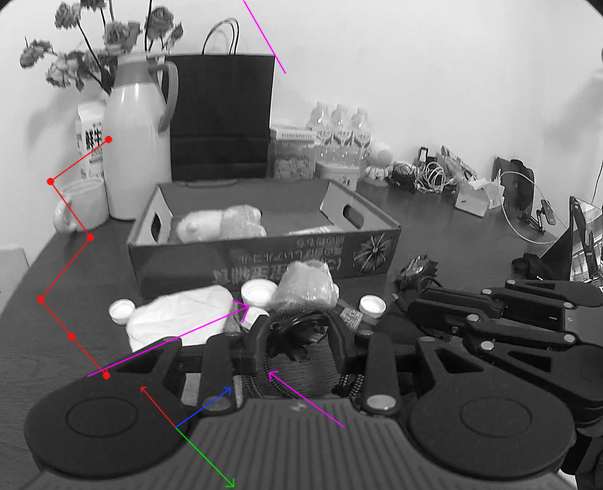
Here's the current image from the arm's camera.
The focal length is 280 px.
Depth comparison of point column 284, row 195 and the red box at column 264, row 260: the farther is point column 284, row 195.
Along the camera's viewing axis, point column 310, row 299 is 9.6 inches out.
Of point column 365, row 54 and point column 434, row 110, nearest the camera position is point column 365, row 54.
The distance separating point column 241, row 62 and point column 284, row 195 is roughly 12.7 inches.
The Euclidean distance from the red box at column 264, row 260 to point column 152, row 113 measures 13.3 inches.
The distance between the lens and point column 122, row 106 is 14.2 inches.
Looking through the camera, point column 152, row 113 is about 15.5 inches away.
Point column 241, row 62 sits 19.8 inches from the camera.
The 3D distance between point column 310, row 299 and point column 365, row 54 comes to 30.4 inches.
